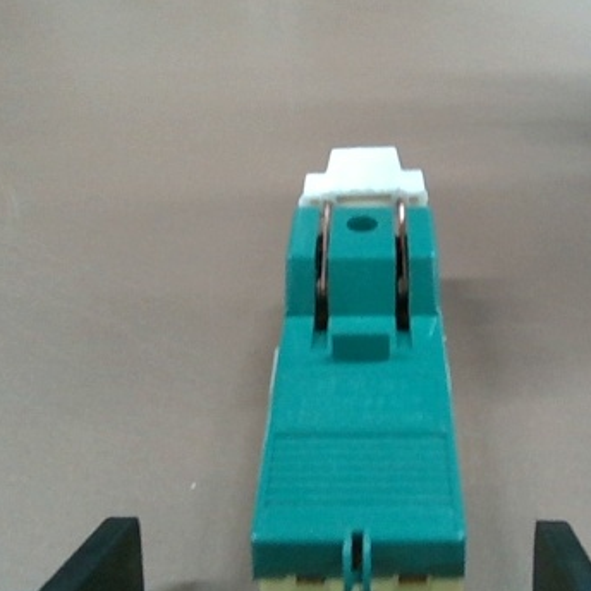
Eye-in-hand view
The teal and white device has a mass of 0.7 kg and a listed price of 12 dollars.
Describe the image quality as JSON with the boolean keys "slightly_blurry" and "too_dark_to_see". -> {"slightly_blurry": true, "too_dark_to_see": false}
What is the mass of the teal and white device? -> 0.7 kg
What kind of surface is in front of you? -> A plain greyish-brown flat surface
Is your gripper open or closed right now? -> Your gripper is open, with its two fingers spread wide apart.
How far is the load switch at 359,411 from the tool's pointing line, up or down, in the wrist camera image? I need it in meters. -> 0.038 m up.
